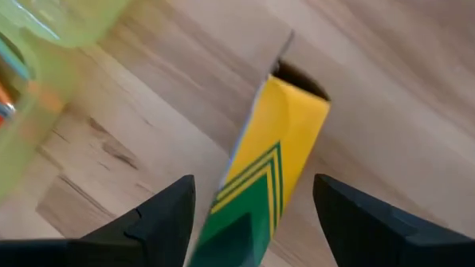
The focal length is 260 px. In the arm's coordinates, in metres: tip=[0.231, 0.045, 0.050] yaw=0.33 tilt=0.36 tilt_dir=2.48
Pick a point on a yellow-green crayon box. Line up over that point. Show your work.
Yellow-green crayon box: at (280, 148)
Where the gripper would land: (258, 185)
Offset right in the picture ≈ 0.010 m
Offset up in the picture ≈ 0.016 m
Picture right, in the arm's axes = (cos(yaw), sin(yaw)) = (cos(0.33), sin(0.33)) = (0.946, 0.324)
Picture up, in the arm's axes = (-sin(yaw), cos(yaw)) = (-0.324, 0.946)
Move = offset right × picture right + offset up × picture up = 0.010 × (0.946, 0.324) + 0.016 × (-0.324, 0.946) = (0.004, 0.018) m
New position = tip + move = (0.231, 0.045) + (0.004, 0.018) = (0.235, 0.063) m
Distance to move = √(0.004² + 0.018²) = 0.018 m
Lined up to begin with (within 0.02 m)? 0.018 < 0.02, so yes
